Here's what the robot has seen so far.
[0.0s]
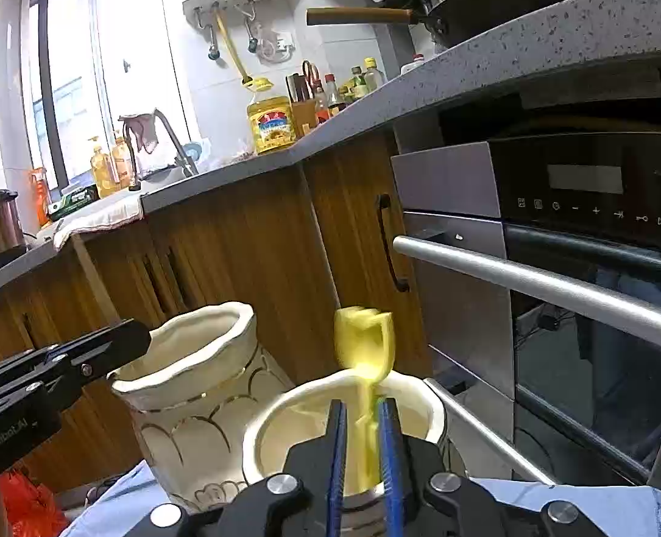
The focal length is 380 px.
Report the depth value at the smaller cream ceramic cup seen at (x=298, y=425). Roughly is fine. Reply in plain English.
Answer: The depth of the smaller cream ceramic cup seen at (x=298, y=425) is 6 inches.
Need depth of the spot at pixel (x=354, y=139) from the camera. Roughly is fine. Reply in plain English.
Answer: The photo places the spot at pixel (x=354, y=139) at a depth of 23 inches.
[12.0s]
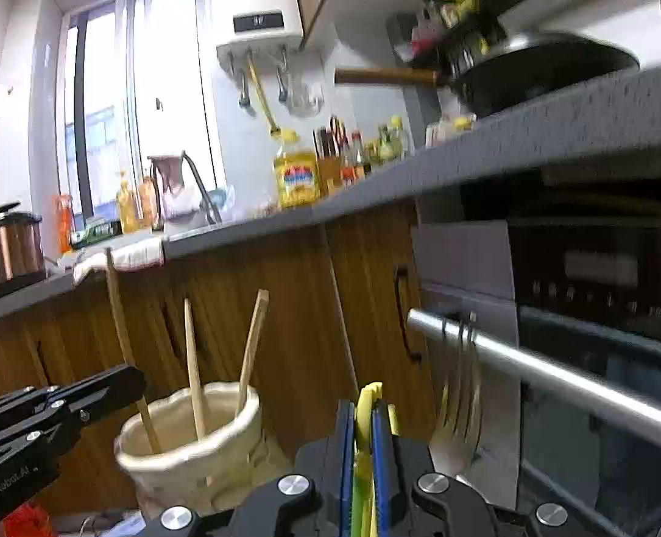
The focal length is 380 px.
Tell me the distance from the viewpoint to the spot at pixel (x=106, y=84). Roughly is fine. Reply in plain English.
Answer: In camera coordinates, the spot at pixel (x=106, y=84) has a depth of 54 inches.
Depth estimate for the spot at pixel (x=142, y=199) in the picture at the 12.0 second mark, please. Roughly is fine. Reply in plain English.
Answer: The photo places the spot at pixel (x=142, y=199) in the picture at the 12.0 second mark at a depth of 54 inches.
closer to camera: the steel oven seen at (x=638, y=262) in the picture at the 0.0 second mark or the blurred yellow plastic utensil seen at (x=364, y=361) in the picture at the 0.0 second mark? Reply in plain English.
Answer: Between the steel oven seen at (x=638, y=262) in the picture at the 0.0 second mark and the blurred yellow plastic utensil seen at (x=364, y=361) in the picture at the 0.0 second mark, the one more in the foreground is the blurred yellow plastic utensil.
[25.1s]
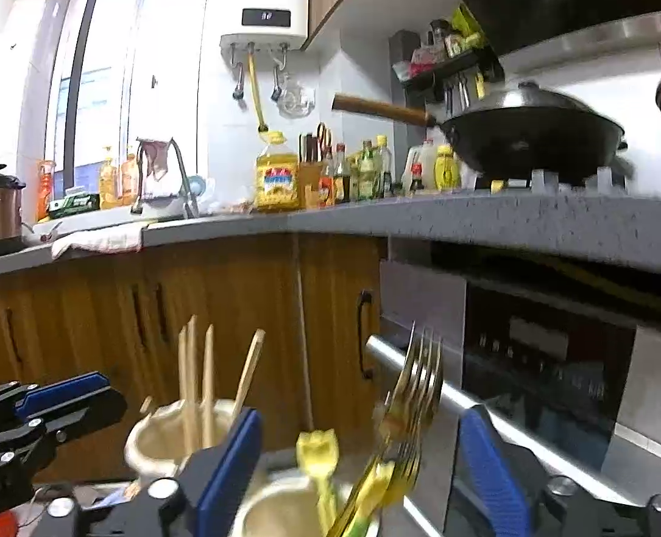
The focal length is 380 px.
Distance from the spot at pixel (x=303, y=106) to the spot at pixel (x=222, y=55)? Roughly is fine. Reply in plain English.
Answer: In the real scene, the spot at pixel (x=222, y=55) and the spot at pixel (x=303, y=106) are separated by 16 inches, point to point.
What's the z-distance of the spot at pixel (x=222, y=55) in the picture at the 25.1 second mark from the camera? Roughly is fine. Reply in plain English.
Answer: The spot at pixel (x=222, y=55) in the picture at the 25.1 second mark has a depth from the camera of 53 inches.
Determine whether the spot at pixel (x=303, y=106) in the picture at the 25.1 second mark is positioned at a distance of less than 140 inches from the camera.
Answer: Yes
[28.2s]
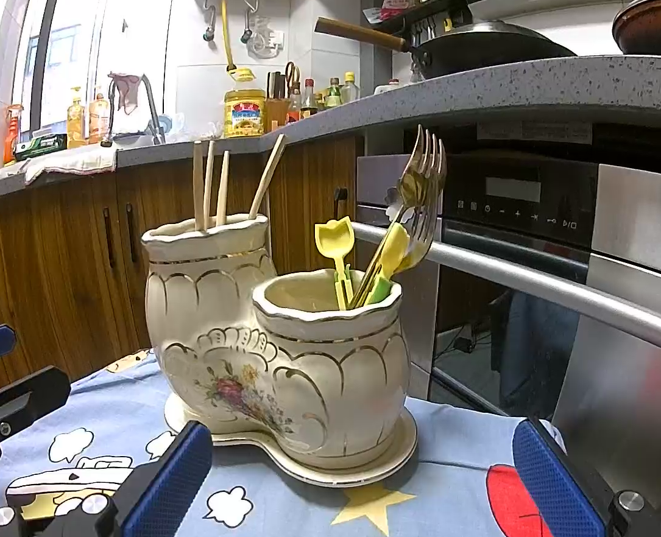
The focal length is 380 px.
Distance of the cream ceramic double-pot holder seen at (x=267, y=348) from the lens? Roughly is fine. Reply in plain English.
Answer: The cream ceramic double-pot holder seen at (x=267, y=348) sits 7 inches from the camera.
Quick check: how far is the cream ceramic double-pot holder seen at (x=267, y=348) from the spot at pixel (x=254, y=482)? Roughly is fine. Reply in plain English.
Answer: Measured point to point, the cream ceramic double-pot holder seen at (x=267, y=348) and the spot at pixel (x=254, y=482) are 4 inches apart.
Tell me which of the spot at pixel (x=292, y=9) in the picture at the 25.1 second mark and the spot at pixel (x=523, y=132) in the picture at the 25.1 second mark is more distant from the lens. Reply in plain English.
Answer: Of the spot at pixel (x=292, y=9) in the picture at the 25.1 second mark and the spot at pixel (x=523, y=132) in the picture at the 25.1 second mark, the more remote from the camera is the spot at pixel (x=292, y=9) in the picture at the 25.1 second mark.
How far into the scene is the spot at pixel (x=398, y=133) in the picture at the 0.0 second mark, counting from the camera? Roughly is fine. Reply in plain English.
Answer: The spot at pixel (x=398, y=133) in the picture at the 0.0 second mark sits 19 inches from the camera.
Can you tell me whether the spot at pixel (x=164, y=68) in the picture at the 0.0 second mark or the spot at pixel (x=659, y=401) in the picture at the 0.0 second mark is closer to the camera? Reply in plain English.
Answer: Of the spot at pixel (x=164, y=68) in the picture at the 0.0 second mark and the spot at pixel (x=659, y=401) in the picture at the 0.0 second mark, the camera is closer to the spot at pixel (x=659, y=401) in the picture at the 0.0 second mark.
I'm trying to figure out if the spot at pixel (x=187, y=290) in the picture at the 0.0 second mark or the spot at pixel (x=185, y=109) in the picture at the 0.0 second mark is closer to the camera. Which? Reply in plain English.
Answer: Out of the spot at pixel (x=187, y=290) in the picture at the 0.0 second mark and the spot at pixel (x=185, y=109) in the picture at the 0.0 second mark, closest to the camera is the spot at pixel (x=187, y=290) in the picture at the 0.0 second mark.
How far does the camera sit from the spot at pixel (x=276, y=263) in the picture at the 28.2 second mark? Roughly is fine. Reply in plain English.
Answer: The depth at the spot at pixel (x=276, y=263) in the picture at the 28.2 second mark is 40 inches.
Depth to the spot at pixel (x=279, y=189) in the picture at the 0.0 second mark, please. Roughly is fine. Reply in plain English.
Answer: From the lens, the spot at pixel (x=279, y=189) in the picture at the 0.0 second mark is about 36 inches away.
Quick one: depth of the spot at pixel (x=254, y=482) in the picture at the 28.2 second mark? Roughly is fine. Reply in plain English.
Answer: The spot at pixel (x=254, y=482) in the picture at the 28.2 second mark has a depth from the camera of 8 inches.
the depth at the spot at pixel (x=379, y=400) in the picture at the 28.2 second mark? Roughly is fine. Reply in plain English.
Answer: From where the picture was taken, the spot at pixel (x=379, y=400) in the picture at the 28.2 second mark is about 7 inches away.
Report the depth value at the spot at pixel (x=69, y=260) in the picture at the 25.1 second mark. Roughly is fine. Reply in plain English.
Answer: The spot at pixel (x=69, y=260) in the picture at the 25.1 second mark sits 31 inches from the camera.
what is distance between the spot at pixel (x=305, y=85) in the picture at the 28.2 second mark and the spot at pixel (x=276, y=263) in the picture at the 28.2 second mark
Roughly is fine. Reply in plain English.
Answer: Going straight from the spot at pixel (x=305, y=85) in the picture at the 28.2 second mark to the spot at pixel (x=276, y=263) in the picture at the 28.2 second mark covers 25 inches.
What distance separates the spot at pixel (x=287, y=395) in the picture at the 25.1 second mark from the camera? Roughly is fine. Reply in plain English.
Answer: The photo places the spot at pixel (x=287, y=395) in the picture at the 25.1 second mark at a depth of 40 inches.
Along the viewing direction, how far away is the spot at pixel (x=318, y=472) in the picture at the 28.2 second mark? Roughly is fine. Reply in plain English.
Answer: The spot at pixel (x=318, y=472) in the picture at the 28.2 second mark appears at a camera distance of 7 inches.
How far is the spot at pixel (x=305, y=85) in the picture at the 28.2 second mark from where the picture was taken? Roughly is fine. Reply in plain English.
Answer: The camera sees the spot at pixel (x=305, y=85) in the picture at the 28.2 second mark at a depth of 46 inches.
